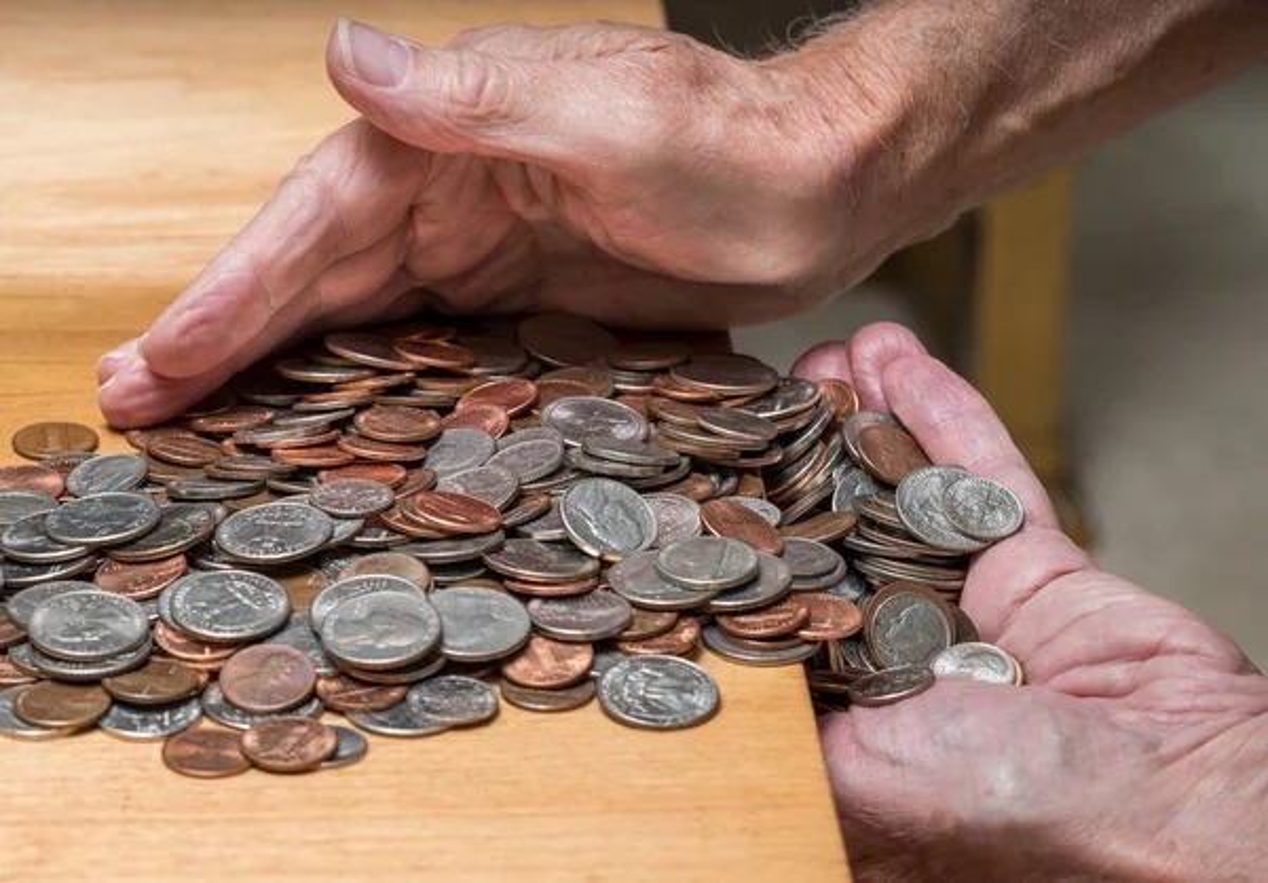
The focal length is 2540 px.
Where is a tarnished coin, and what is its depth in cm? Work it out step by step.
Position in the image: (658, 693)
Edge pixels: (599, 689), (719, 696)
Apparent span = √((719 - 599)² + (696 - 689)²) = 120 px
Physical span ≈ 2.5 cm
Distance from the camera = focal length × physical span / apparent span = 2540 × 2.5 / 120 = 52.9 cm
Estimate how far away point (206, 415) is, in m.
0.623
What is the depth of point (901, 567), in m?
0.591
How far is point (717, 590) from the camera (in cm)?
54.3
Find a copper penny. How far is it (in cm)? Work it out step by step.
Position in the image: (288, 744)
Edge pixels: (244, 746), (337, 744)
Apparent span = √((337 - 244)² + (746 - 744)²) = 93 px
Physical span ≈ 1.8 cm
Distance from the camera = focal length × physical span / apparent span = 2540 × 1.8 / 93 = 49.2 cm
